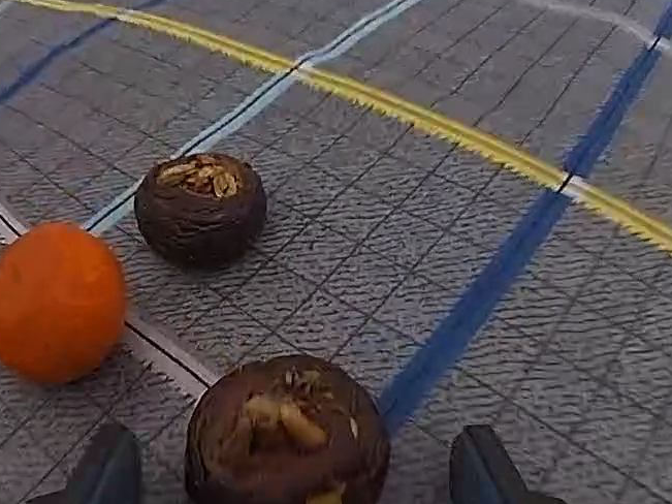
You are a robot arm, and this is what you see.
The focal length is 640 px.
1. If a detector's box for the orange fruit at (54, 292) landed squarely on the dark wrinkled fruit at (197, 209), is the box displaced to the left or right of where it belongs?
[A] right [B] left
A
2. To correct an aim that landed on the orange fruit at (54, 292) when the dark wrinkled fruit at (197, 209) was the target, which way in the image should it move, right or left?
[A] left [B] right
B
